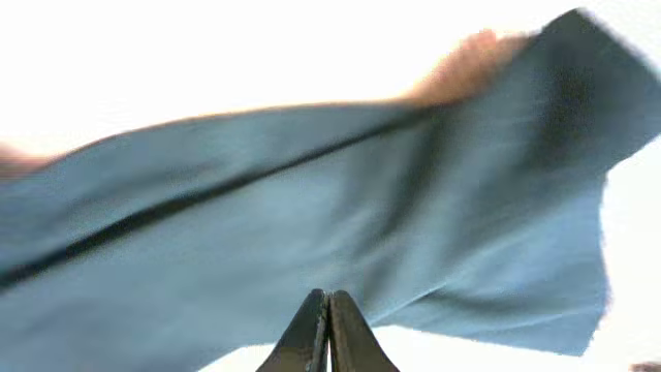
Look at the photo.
Question: Say the depth of the spot at pixel <292, 171>.
Answer: That's 18 cm.

Question: Compared with the spot at pixel <322, 286>, is the spot at pixel <296, 136> farther from the camera? Write 1 for yes and 0 for no.
Answer: 0

Question: Out of the spot at pixel <35, 193> and the spot at pixel <43, 22>, which is closer in?
Answer: The spot at pixel <43, 22>, I think.

Question: Guess how far the spot at pixel <177, 197> is from the lens.
Answer: 19 cm from the camera.

Question: Can you tell how far the spot at pixel <566, 342> is from the camera?
Answer: Approximately 21 cm.

